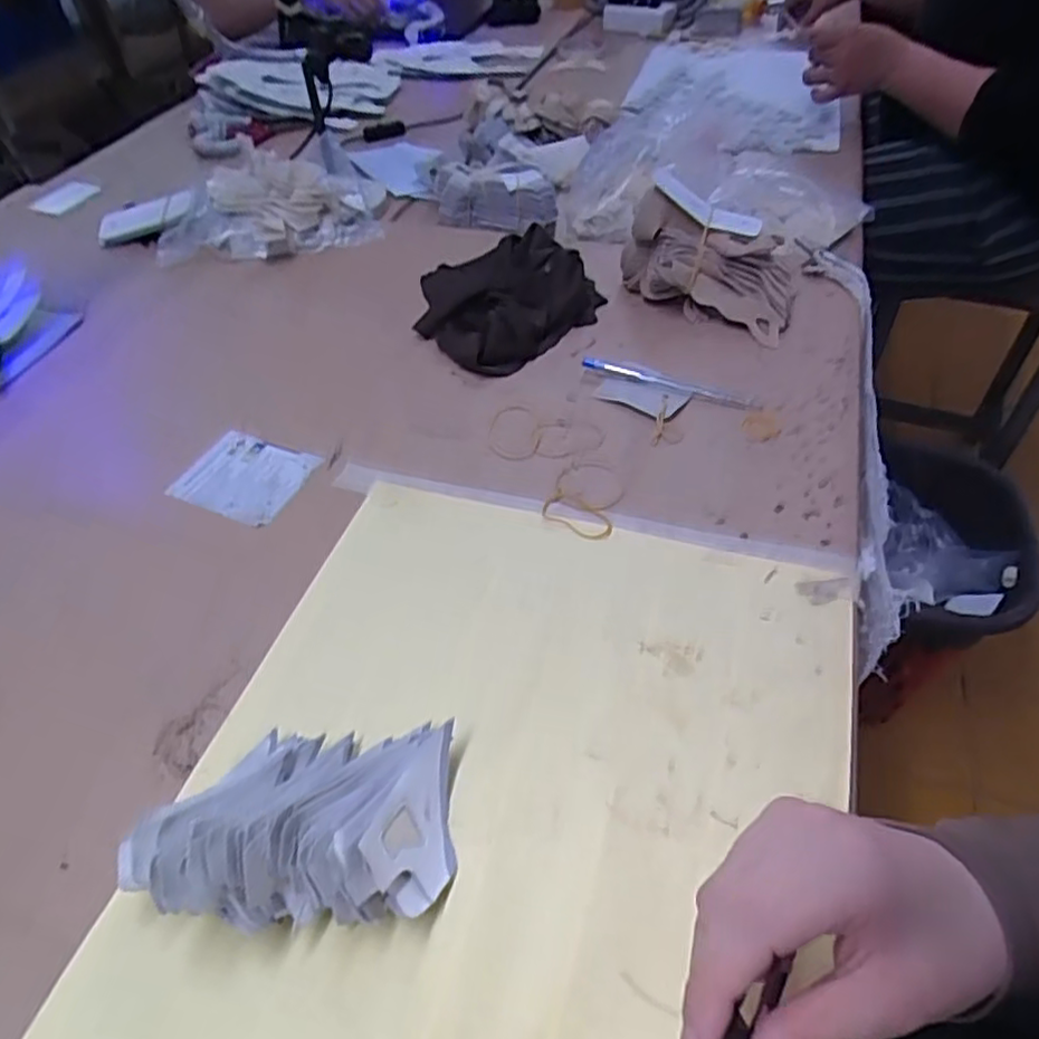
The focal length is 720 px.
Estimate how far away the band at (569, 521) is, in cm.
47.0
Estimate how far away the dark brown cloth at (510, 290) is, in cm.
63.1
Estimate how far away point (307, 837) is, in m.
0.30
